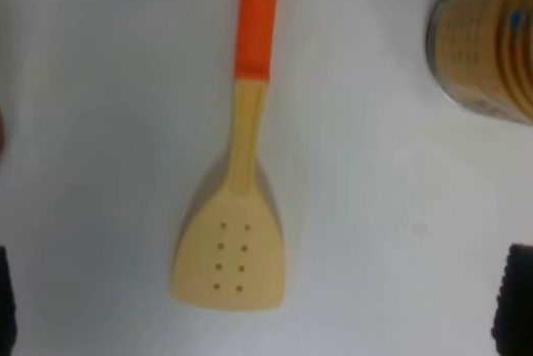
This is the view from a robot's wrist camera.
**The gold can at (516, 41) relative to the end effector axis, up/down, as seen from the wrist camera?
a) up 29 mm
b) down 29 mm**
a

**Robot, how far are your fingertips from the spatula at (246, 145)?
a) 72 mm
b) 403 mm
c) 128 mm
d) 227 mm**
c

**Please report the distance between the lens and the gold can at (516, 41).
a) 259 mm
b) 377 mm
c) 178 mm**
c

**right shift needed to reach the gold can at (516, 41)?
a) Yes
b) No**
a

